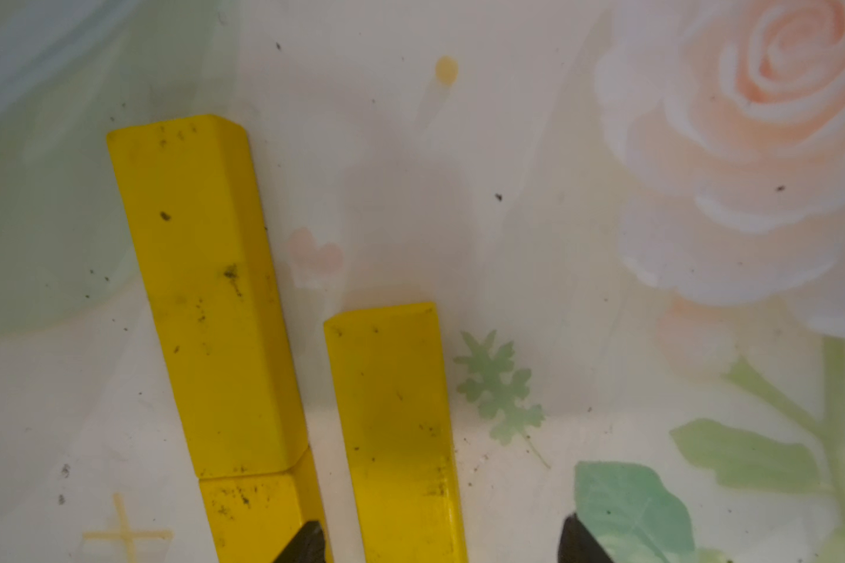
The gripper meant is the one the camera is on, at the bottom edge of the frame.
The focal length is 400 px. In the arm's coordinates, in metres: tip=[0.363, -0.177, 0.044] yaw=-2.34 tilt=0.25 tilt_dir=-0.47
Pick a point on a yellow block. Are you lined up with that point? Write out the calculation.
Yellow block: pixel (385, 343)
Where the gripper would land: (450, 493)
Gap right in the image ≈ -0.017 m
Gap up in the image ≈ 0.042 m
Image right, in the arm's axes = (cos(yaw), sin(yaw)) = (cos(-2.34), sin(-2.34)) = (-0.696, -0.718)
Image up, in the arm's axes = (-sin(yaw), cos(yaw)) = (0.718, -0.696)
Move = gap right × image right + gap up × image up = -0.017 × (-0.696, -0.718) + 0.042 × (0.718, -0.696) = (0.042, -0.017) m
Goal = tip + move = (0.363, -0.177) + (0.042, -0.017) = (0.405, -0.194) m
Length of the move = √(0.042² + (-0.017)²) = 0.045 m
Lined up (within 0.02 m)? 0.045 ≥ 0.02, so no
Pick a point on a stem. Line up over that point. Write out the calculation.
Stem: pixel (835, 421)
Where the gripper would land: (450, 493)
Gap right in the image ≈ 0.114 m
Gap up in the image ≈ 0.016 m
Image right, in the arm's axes = (cos(yaw), sin(yaw)) = (cos(-2.34), sin(-2.34)) = (-0.696, -0.718)
Image up, in the arm's axes = (-sin(yaw), cos(yaw)) = (0.718, -0.696)
Move = gap right × image right + gap up × image up = 0.114 × (-0.696, -0.718) + 0.016 × (0.718, -0.696) = (-0.068, -0.093) m
Goal = tip + move = (0.363, -0.177) + (-0.068, -0.093) = (0.295, -0.270) m
Length of the move = √((-0.068)² + (-0.093)²) = 0.115 m
Already lined up (within 0.02 m)? 0.115 ≥ 0.02, so no
